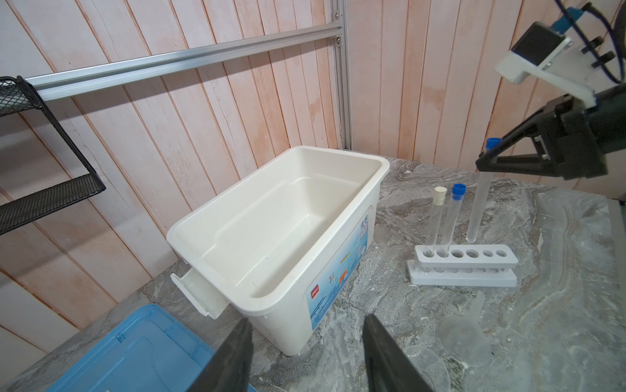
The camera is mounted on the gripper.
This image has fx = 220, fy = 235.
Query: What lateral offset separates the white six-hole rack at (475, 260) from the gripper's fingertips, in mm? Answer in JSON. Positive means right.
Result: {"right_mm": 270}
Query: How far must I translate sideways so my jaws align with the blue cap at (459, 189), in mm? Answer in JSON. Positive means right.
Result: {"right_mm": 211}
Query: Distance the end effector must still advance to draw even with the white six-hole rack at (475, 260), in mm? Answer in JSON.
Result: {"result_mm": 205}
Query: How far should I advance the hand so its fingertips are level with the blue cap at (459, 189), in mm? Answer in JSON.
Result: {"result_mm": 209}
